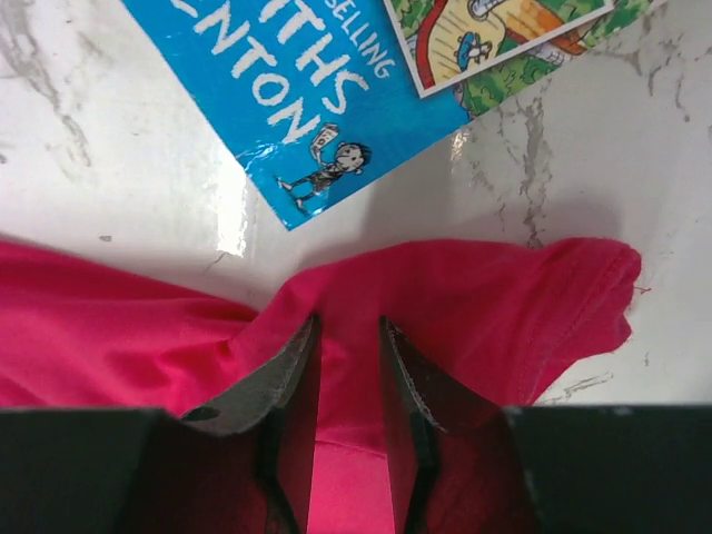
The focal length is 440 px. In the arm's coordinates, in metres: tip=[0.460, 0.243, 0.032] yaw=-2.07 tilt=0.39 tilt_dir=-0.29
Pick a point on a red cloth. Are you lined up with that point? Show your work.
Red cloth: pixel (95, 334)
Where the gripper would land: (348, 328)
Error right in the image: about -0.089 m
Error up in the image: about -0.003 m
Image right, in the arm's axes = (cos(yaw), sin(yaw)) = (cos(-2.07), sin(-2.07)) = (-0.479, -0.878)
Image up, in the arm's axes = (-sin(yaw), cos(yaw)) = (0.878, -0.479)
Move = error right * image right + error up * image up = -0.089 * (-0.479, -0.878) + (-0.003) * (0.878, -0.479) = (0.040, 0.080) m
New position = tip + move = (0.460, 0.243) + (0.040, 0.080) = (0.500, 0.323) m
Distance to move = sqrt(0.040^2 + 0.080^2) = 0.089 m
Lined up (within 0.02 m)? 0.089 >= 0.02, so no
